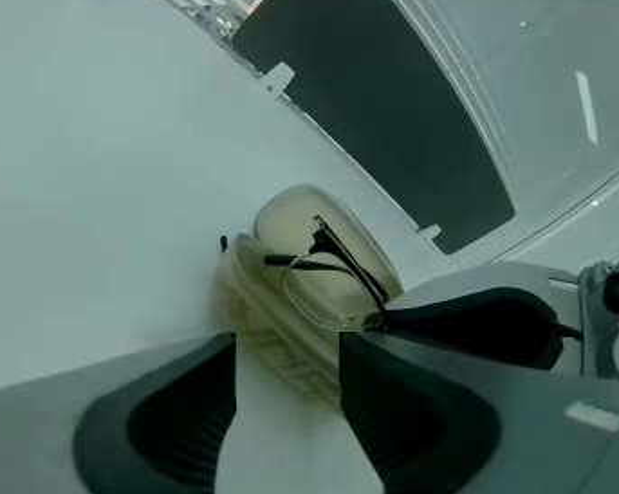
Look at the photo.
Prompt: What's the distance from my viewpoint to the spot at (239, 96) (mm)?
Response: 321 mm

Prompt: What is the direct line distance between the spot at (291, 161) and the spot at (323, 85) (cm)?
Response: 18.6 cm

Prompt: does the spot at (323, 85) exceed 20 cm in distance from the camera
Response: yes

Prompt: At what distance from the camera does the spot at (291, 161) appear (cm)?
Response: 33.9 cm

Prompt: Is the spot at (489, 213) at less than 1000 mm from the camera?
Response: yes

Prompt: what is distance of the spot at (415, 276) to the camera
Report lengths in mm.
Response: 490 mm

